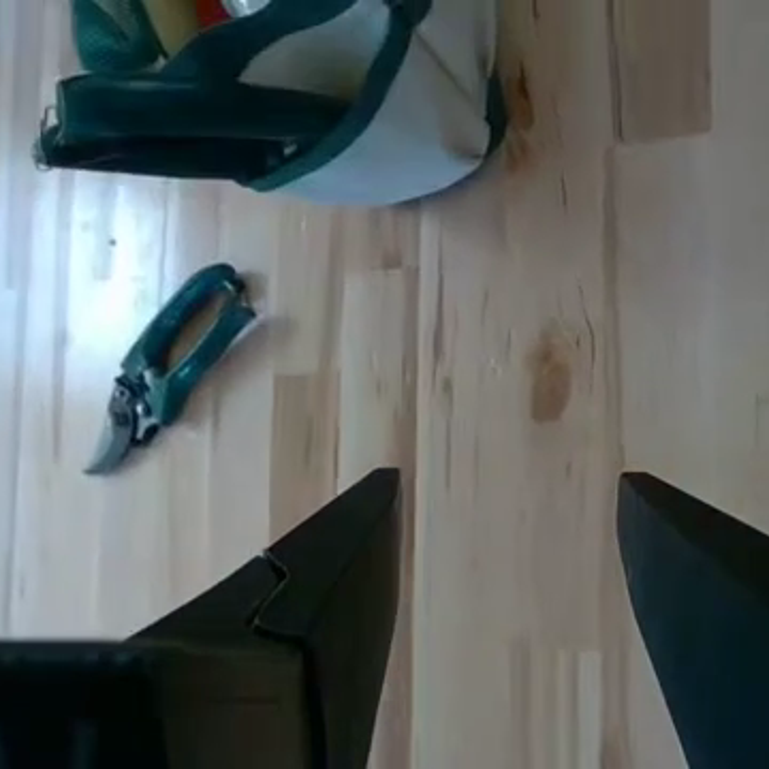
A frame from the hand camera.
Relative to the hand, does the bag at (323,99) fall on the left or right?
Left
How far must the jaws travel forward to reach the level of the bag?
149 mm
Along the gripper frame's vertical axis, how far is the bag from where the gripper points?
68 mm up
